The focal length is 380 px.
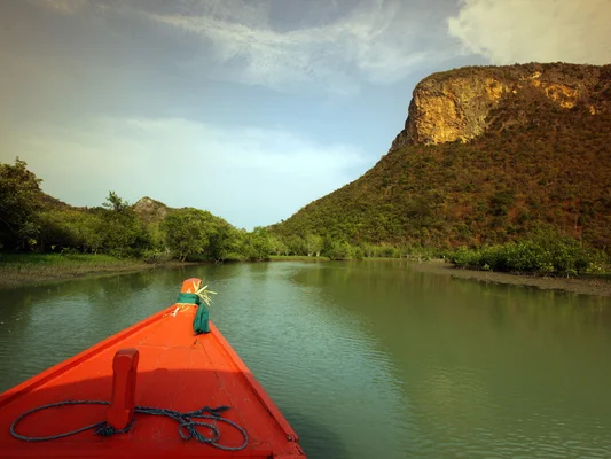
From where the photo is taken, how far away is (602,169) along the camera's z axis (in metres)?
62.4

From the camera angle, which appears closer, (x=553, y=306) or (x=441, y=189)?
(x=553, y=306)

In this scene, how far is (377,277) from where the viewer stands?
117ft

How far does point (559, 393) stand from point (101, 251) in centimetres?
4256

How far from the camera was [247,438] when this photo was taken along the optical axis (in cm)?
313

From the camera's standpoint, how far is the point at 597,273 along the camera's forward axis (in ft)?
113

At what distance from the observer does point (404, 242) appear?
74287 mm

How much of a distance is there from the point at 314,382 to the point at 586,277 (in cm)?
3406

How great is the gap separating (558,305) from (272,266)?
32522mm

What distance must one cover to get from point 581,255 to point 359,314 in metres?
24.5

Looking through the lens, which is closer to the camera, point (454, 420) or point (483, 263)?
point (454, 420)

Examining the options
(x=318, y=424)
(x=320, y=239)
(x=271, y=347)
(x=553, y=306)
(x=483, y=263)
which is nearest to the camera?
(x=318, y=424)

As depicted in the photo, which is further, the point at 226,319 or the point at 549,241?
the point at 549,241

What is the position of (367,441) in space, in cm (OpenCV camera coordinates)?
(95, 324, 588)

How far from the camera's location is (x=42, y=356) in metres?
9.20

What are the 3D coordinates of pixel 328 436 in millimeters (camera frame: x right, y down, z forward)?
(356, 3205, 5958)

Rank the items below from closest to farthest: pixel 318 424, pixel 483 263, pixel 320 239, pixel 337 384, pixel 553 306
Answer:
pixel 318 424
pixel 337 384
pixel 553 306
pixel 483 263
pixel 320 239

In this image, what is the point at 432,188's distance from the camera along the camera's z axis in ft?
251

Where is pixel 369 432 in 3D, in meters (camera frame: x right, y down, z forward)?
(1.03, 3.25, 6.17)

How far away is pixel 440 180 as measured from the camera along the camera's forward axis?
257ft

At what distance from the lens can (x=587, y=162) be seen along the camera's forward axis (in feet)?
216

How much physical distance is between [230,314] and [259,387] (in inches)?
440

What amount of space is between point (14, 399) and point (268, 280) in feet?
85.0
